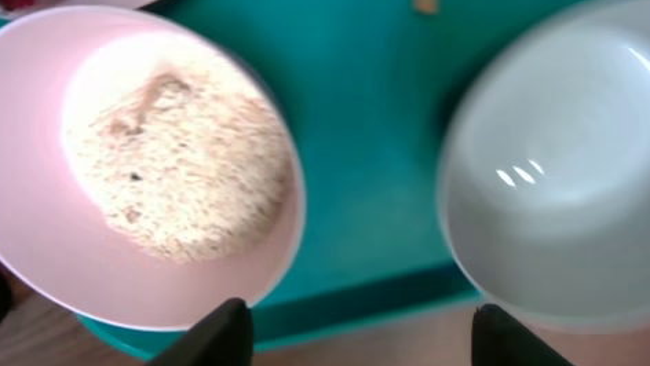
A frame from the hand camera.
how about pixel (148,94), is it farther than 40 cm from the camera nope
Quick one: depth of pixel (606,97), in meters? 0.164 m
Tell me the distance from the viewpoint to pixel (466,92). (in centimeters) 17.6 cm
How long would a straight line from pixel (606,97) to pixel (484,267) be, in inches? 3.3 in
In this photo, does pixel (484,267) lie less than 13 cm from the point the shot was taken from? nope
